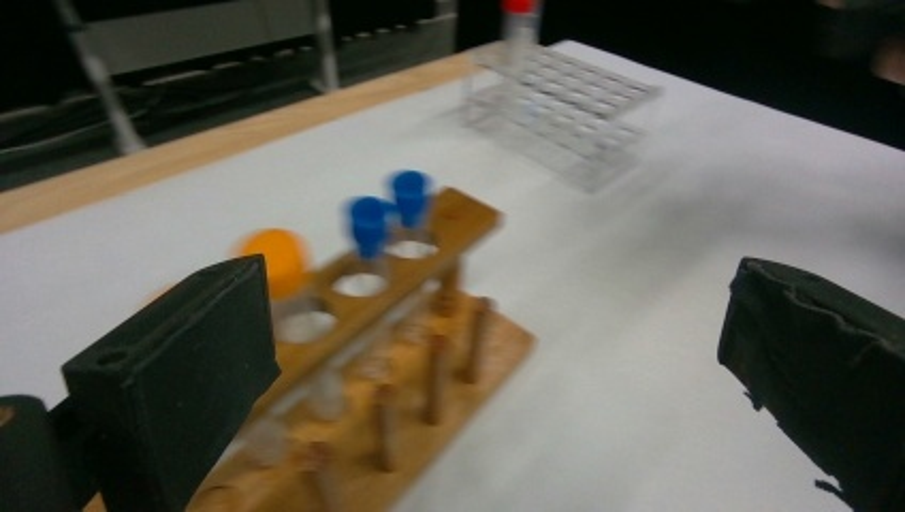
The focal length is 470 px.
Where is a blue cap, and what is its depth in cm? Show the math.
Pixel: (410, 184)
Endpoints: (408, 171), (414, 226)
Apparent size = √((414 − 408)² + (226 − 171)²) = 55 px
Physical size ≈ 2.2 cm
Distance from the camera = focal length × physical size / apparent size = 470 × 2.2 / 55 = 18.8 cm
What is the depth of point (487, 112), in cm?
45.7
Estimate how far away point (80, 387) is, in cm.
5.4
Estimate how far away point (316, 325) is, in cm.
16.7
